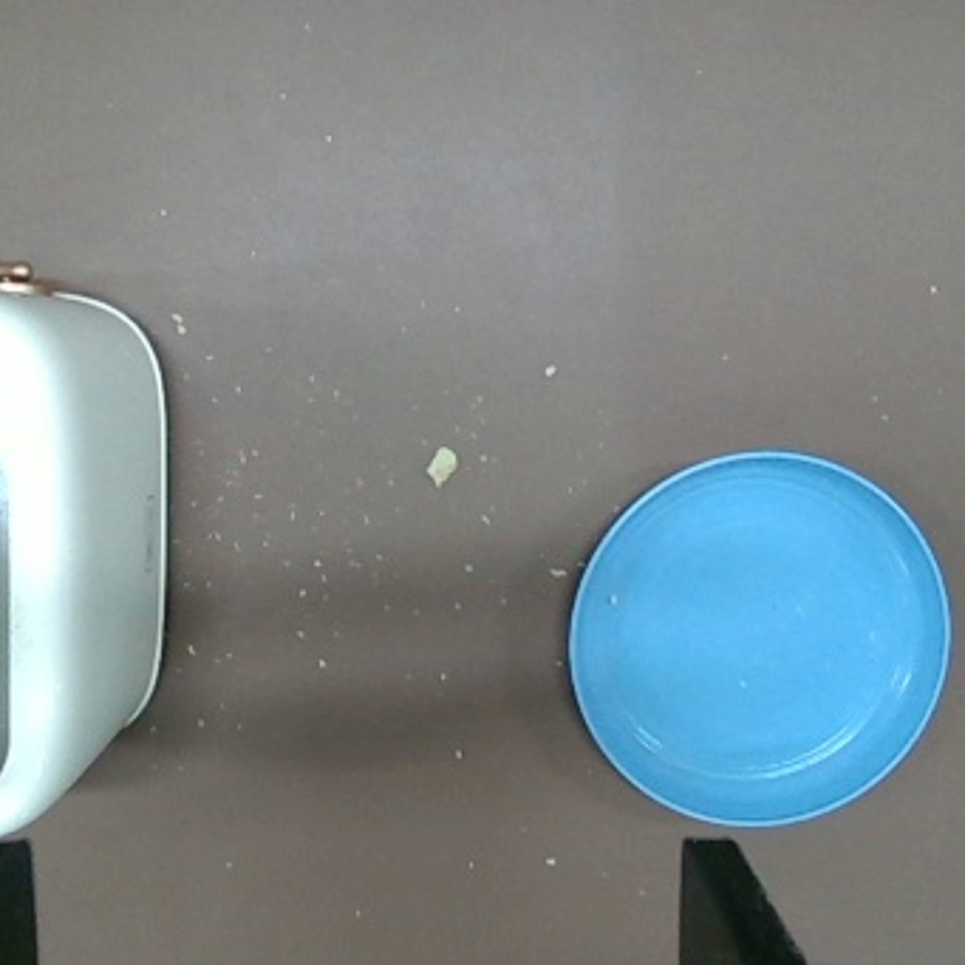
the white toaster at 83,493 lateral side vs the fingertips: Left.
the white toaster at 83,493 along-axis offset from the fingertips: 0.276 m.
